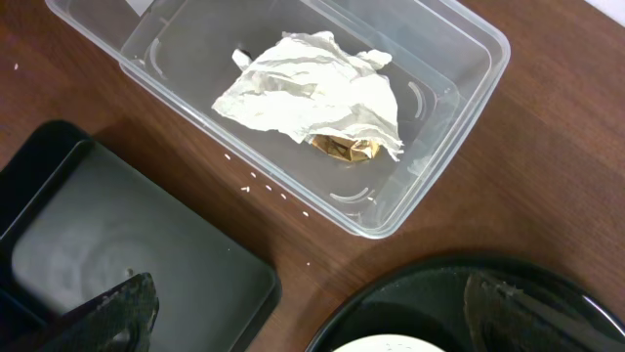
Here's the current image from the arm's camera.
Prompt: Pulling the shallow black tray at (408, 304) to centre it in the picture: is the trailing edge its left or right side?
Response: right

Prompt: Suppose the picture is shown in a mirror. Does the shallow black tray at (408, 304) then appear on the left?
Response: yes

